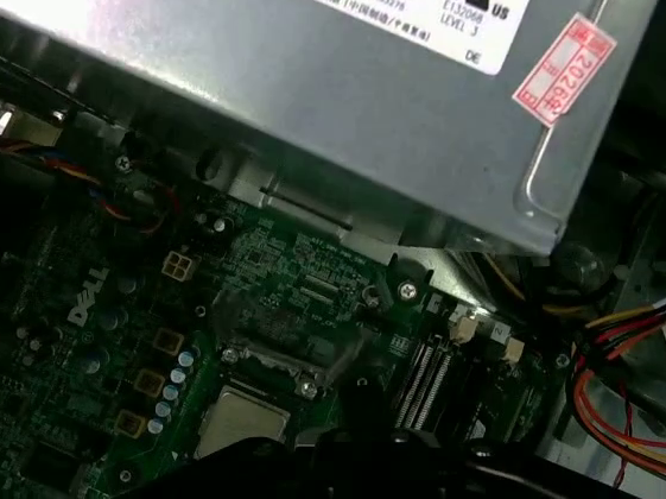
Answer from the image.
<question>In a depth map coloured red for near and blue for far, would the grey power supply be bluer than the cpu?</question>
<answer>No.</answer>
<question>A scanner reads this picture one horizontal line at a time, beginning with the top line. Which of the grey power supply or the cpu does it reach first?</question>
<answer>The grey power supply.</answer>
